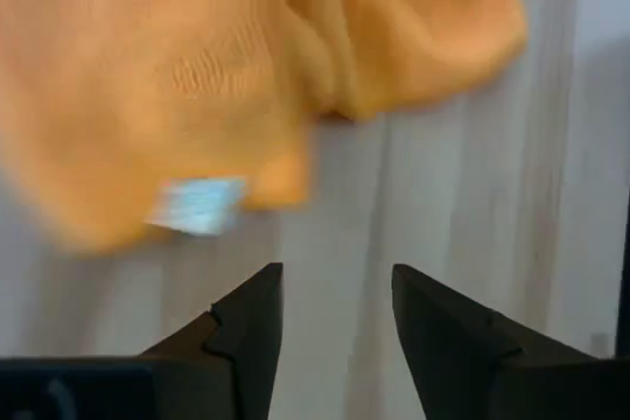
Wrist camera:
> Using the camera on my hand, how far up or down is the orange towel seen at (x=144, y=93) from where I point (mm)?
up 50
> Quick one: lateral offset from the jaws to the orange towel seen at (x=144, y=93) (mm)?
left 64
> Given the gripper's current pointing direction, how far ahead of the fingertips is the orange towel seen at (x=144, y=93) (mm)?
35
